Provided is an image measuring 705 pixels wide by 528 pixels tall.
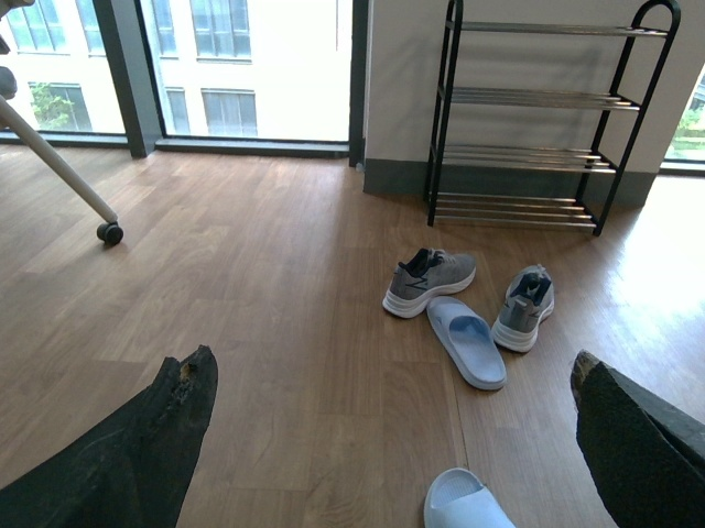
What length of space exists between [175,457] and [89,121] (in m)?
2.38

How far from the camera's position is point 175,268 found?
1.07 meters

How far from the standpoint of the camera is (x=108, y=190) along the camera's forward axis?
1.49 m

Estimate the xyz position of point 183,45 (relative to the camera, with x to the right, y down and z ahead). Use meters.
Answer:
(-0.690, -0.922, 1.786)

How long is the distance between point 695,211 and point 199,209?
152.5 cm

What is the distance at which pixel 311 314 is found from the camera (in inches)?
36.03

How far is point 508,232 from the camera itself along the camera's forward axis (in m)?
1.22

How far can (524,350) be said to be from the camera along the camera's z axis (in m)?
0.82

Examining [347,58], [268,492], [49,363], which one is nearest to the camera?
[268,492]

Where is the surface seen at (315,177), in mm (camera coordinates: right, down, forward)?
(-131, -337, 1596)

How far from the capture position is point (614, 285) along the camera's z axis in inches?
39.59

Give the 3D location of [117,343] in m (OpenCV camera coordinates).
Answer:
(-0.447, 0.140, 0.832)

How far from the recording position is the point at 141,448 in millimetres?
72

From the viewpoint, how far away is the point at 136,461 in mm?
71

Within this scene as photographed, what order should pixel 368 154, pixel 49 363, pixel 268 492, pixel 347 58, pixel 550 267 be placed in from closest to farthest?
pixel 268 492 → pixel 49 363 → pixel 550 267 → pixel 368 154 → pixel 347 58

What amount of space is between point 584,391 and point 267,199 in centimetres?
138.8

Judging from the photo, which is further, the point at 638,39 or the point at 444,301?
the point at 638,39

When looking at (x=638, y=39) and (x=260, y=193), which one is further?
(x=260, y=193)

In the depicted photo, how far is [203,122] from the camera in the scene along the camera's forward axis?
1.95 metres

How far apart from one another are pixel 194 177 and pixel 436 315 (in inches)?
43.96

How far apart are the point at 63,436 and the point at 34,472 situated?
74.4 centimetres

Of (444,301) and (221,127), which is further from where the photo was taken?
(221,127)

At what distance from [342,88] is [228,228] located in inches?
35.91
